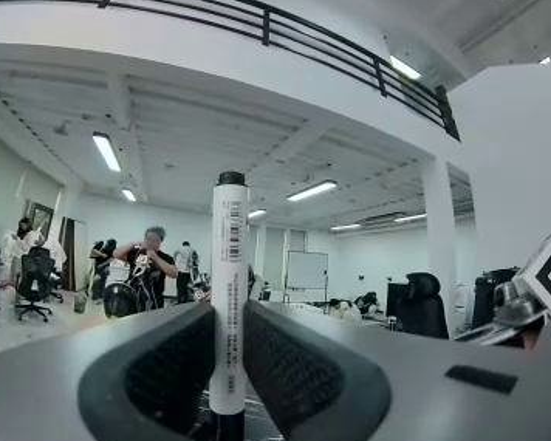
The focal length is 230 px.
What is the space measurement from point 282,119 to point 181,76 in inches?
49.70

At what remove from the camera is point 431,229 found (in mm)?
2713

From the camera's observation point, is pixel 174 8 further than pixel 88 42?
Yes

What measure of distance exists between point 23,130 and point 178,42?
3425 millimetres

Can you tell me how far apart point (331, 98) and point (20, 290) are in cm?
525.6

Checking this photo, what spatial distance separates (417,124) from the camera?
259.0 cm

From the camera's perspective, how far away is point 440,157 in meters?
2.76

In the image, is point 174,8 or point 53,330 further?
point 53,330

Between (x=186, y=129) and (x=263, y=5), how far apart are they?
1.76 meters

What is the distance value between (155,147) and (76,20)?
225.5 centimetres

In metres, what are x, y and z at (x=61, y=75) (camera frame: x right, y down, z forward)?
(-2.087, -1.426, 1.443)

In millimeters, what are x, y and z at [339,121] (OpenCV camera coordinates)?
(629, -914, 2095)

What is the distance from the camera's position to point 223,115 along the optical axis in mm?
2382

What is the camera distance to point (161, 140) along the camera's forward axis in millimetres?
2944

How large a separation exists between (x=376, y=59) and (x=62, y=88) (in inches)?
152.87

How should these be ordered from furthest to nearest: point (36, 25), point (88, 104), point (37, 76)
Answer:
point (88, 104)
point (37, 76)
point (36, 25)

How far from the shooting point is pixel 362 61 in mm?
2512

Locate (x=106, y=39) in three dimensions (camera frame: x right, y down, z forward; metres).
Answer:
(-1.190, -1.316, 1.112)

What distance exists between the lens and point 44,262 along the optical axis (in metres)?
2.76

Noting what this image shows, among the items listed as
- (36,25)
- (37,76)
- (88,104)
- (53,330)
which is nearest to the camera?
(36,25)

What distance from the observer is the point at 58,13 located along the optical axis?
0.90 meters

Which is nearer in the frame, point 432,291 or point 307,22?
point 432,291

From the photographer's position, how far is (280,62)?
5.807 ft
